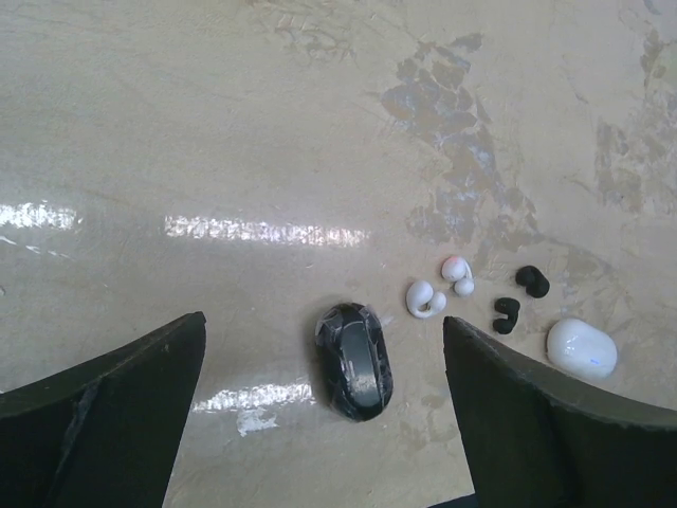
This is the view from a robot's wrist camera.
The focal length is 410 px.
Would the spot at (525, 374) be farther from the viewpoint than the spot at (34, 333)?
no
Tell me how far into the scene the spot at (562, 110) sits, measured from the camera.
35.4cm
how about the spot at (589, 260), is it farther than 20cm from the camera
yes
